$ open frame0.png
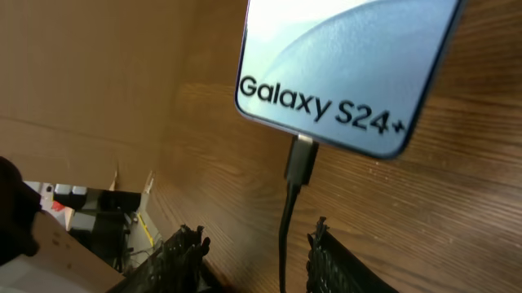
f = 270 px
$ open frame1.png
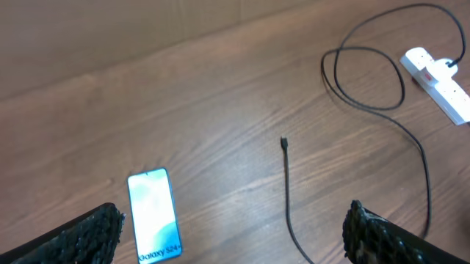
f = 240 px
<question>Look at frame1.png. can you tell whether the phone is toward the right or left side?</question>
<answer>Left.</answer>
